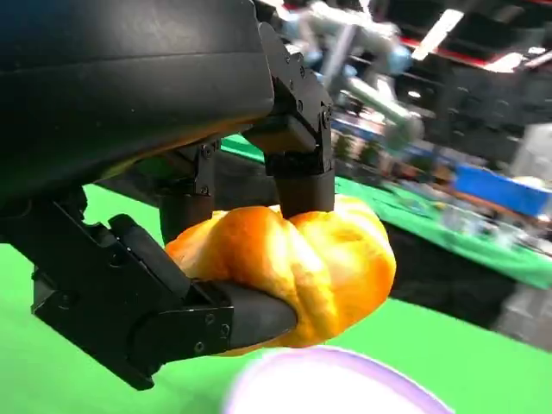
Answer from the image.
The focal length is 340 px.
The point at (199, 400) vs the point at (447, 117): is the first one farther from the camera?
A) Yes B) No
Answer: B
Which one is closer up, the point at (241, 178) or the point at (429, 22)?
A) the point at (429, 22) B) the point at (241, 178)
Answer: B
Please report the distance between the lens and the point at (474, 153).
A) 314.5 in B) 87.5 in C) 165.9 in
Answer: B
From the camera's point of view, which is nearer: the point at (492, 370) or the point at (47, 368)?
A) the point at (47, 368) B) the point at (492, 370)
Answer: A
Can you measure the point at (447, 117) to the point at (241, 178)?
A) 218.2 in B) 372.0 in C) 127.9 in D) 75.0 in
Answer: D
